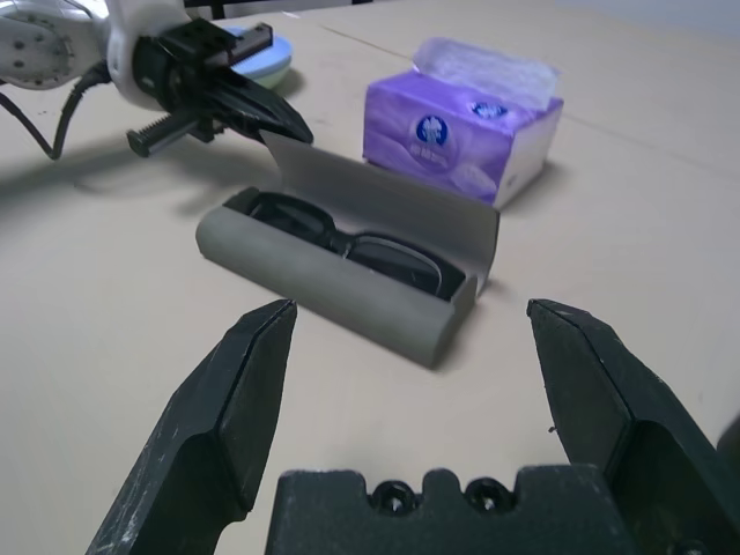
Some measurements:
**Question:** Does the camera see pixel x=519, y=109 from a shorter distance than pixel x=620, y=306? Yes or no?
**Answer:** No.

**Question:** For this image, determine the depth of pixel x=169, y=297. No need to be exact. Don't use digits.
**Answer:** Twenty-four centimetres.

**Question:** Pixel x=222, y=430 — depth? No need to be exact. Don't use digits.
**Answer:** Eight centimetres.

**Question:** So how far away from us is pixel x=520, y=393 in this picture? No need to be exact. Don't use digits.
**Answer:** Twenty-one centimetres.

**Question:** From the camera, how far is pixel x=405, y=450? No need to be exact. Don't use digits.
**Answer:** Eighteen centimetres.

